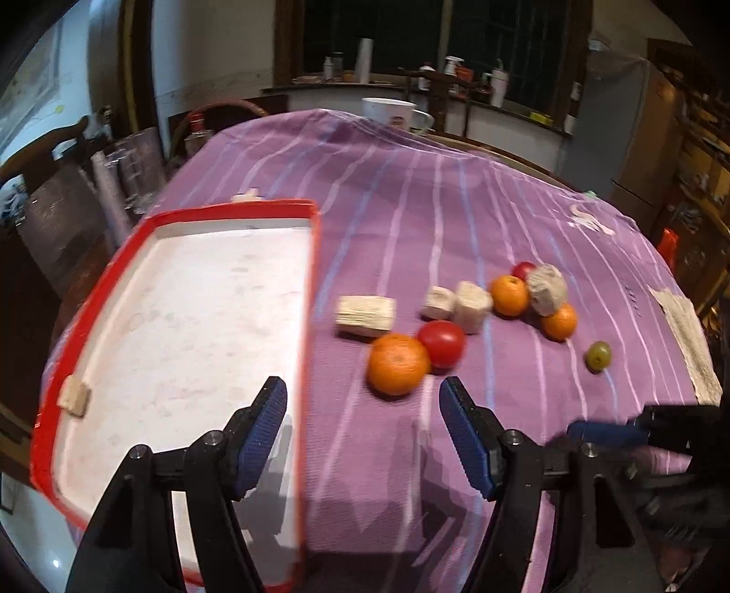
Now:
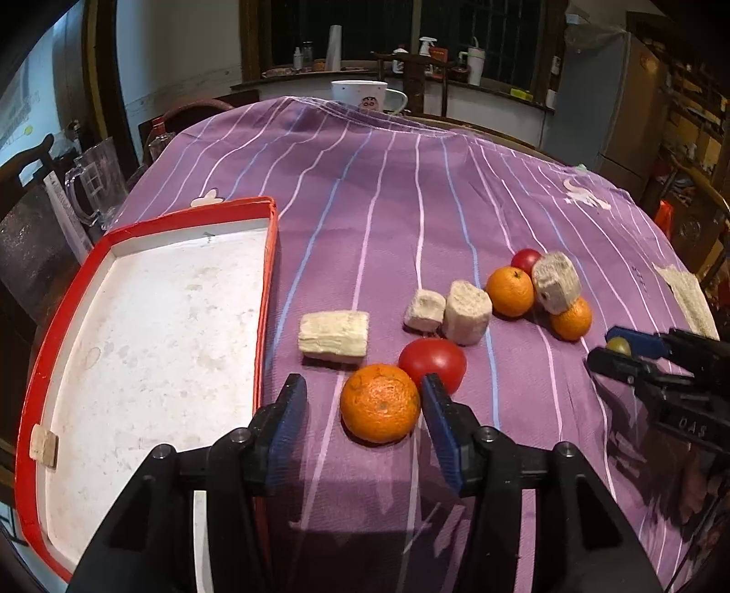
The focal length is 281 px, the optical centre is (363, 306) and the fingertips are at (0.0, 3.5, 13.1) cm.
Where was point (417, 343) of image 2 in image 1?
[430, 324]
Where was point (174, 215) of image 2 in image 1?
[219, 206]
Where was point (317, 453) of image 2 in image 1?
[345, 404]
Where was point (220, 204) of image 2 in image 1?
[264, 202]
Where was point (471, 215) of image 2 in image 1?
[480, 230]
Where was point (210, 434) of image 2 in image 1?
[250, 387]
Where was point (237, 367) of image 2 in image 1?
[280, 336]
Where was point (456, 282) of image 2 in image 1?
[463, 282]
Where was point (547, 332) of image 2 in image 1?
[537, 331]
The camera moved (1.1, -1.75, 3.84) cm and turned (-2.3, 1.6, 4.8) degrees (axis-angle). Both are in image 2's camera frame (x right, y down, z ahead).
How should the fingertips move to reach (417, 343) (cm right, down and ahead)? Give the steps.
Match in image 1: (430, 324)
Lens distortion: small
Corrected for the turn = (430, 324) rotated by (2.3, -1.6, -4.8) degrees = (422, 307)
Shift in y = 307 − 343 = -36 px
Pixels from centre = 307 − 306 = 1 px
Depth = (focal length × move down − pixels from centre × move ahead) ÷ shift = (281 × (-1.75) − 1 × 3.84) ÷ (-36) = (-491.75 − 3.84) ÷ (-36) = -495.59 ÷ (-36) = 13.8 cm
Right of the camera = (x − centre x) × depth ÷ focal length = (417 − 363) × 13.8 ÷ 281 = 2.7 cm
Down from the camera = (y − centre y) × depth ÷ focal length = (343 − 306) × 13.8 ÷ 281 = 1.8 cm
Offset = (right, down, depth) − fingertips = (2.7, 1.8, 13.8) − (0.0, 3.5, 13.1) = (2.7, -1.7, 0.7) cm
If I closed now, would that point be between the fingertips? maybe
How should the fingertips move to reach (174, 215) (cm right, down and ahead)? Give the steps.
Match in image 1: (219, 206)
Lens distortion: too large to triangulate
Depth ≈ 20.2 cm
Right of the camera ≈ -17.2 cm
Down from the camera ≈ -8.3 cm
Offset = (right, down, depth) − fingertips = (-17.2, -8.3, 20.2) − (0.0, 3.5, 13.1) = (-17.2, -11.8, 7.1) cm
If I closed now, would that point be between the fingertips? no
